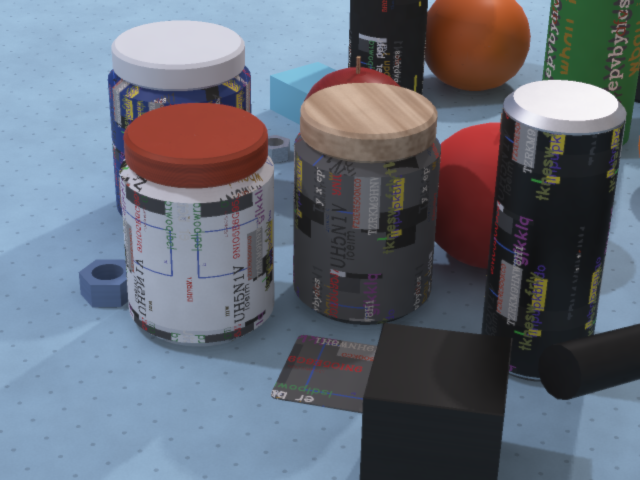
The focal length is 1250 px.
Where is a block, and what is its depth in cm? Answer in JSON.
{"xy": [434, 405], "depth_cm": 48.2}
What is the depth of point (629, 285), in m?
0.669
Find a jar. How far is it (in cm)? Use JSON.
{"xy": [198, 223], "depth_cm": 57.1}
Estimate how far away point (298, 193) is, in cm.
61.3
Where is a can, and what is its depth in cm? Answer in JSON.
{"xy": [551, 216], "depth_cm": 54.4}
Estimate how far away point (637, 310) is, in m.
0.647
